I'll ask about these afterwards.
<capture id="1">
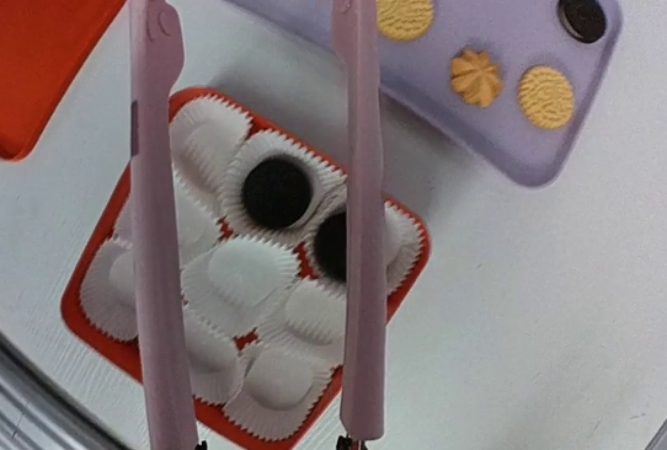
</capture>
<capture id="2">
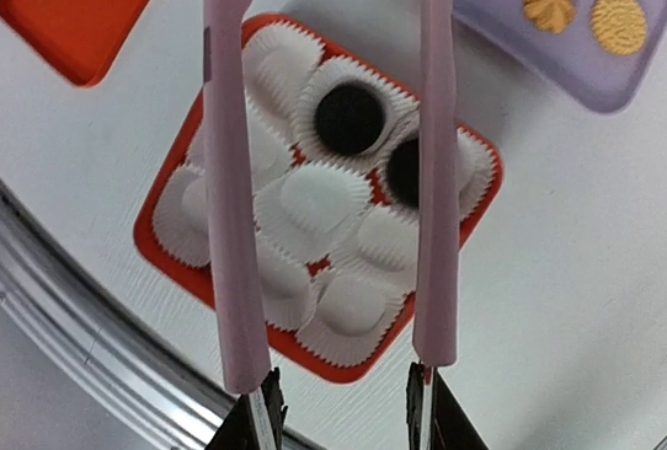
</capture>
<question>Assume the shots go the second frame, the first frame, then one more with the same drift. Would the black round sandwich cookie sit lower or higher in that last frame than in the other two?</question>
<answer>lower</answer>
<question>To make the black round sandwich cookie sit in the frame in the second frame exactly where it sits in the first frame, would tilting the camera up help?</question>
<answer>yes</answer>
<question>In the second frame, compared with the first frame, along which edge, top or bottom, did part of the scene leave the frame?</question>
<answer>top</answer>
